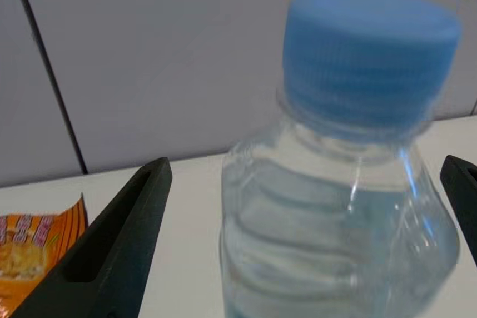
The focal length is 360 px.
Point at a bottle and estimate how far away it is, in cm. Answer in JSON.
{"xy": [338, 239], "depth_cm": 25.3}
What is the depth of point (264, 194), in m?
0.285
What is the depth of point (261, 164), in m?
0.316
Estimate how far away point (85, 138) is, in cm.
27.2
